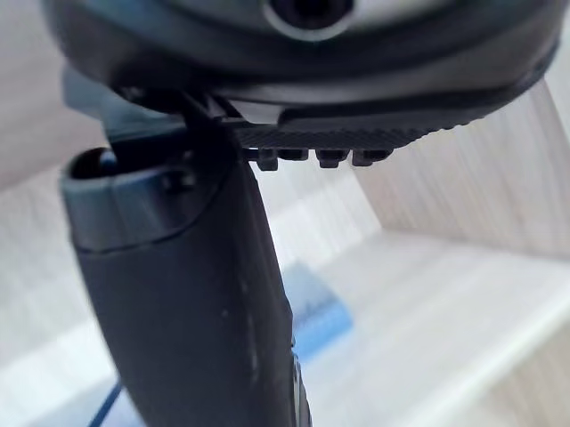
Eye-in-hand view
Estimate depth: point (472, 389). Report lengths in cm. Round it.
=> That's 17 cm.
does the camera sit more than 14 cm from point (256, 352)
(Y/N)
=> N
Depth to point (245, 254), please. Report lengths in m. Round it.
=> 0.06 m from the camera.
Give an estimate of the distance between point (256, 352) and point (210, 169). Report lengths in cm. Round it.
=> Around 4 cm.
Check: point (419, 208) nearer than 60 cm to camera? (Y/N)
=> Y
